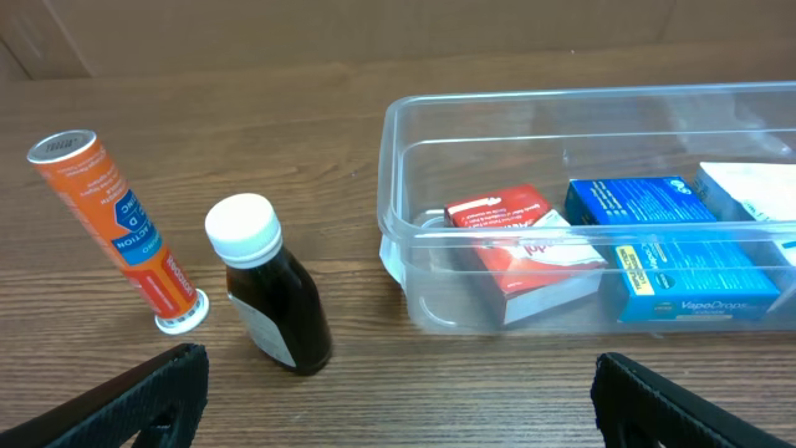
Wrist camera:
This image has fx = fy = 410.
Prompt: I need to know whether the bottle seen at (271, 288) is less than 8 centimetres from the hand's fingertips.
Response: Nope.

Prompt: what's the side-to-side gap from the fingers to the container seen at (474, 143)
Round it. Spell it out.
Response: Five centimetres right.

Prompt: Tell me whether the jaws would still fall short of the container seen at (474, 143) once pushed 46 centimetres along their axis.
Response: Nope.

